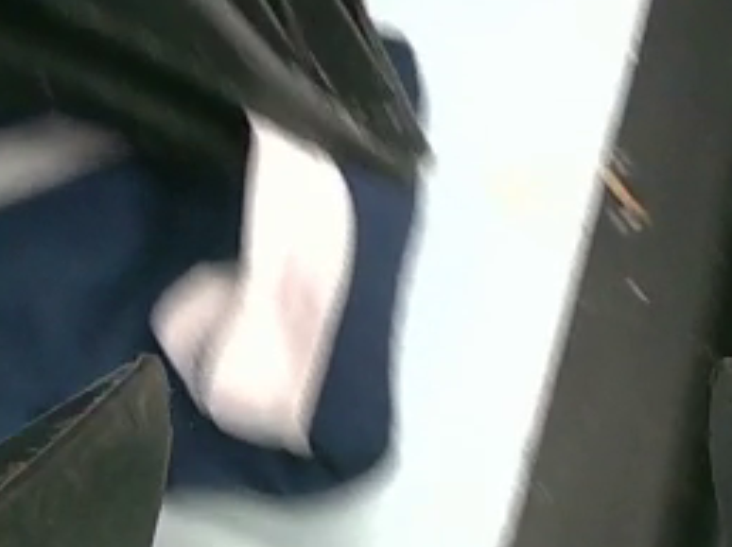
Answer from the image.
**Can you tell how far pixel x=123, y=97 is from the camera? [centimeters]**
17.4 cm

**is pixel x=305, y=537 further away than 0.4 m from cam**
nope

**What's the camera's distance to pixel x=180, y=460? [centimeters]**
19.2 cm

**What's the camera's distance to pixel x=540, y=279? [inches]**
8.6 in

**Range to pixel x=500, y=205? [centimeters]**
22.5 cm

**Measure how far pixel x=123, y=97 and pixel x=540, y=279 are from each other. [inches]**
3.5 in

